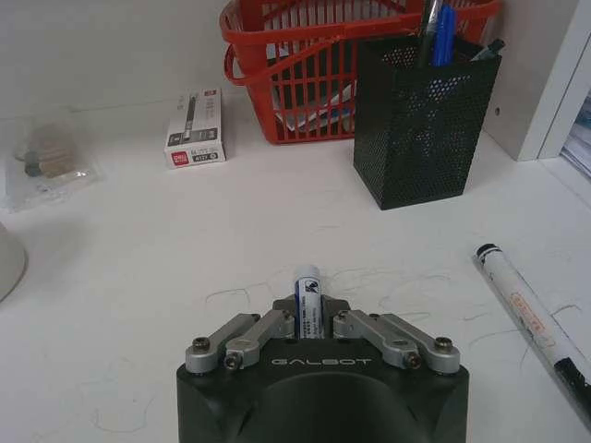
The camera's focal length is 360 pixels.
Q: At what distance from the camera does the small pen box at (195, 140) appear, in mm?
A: 362 millimetres.
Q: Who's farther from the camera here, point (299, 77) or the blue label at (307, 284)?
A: Point (299, 77).
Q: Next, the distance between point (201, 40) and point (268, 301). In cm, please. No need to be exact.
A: 37 centimetres.
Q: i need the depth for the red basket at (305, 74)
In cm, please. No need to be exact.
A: 32 centimetres.
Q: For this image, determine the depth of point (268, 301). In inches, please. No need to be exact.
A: 9 inches.
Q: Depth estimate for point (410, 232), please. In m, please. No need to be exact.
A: 0.27 metres.
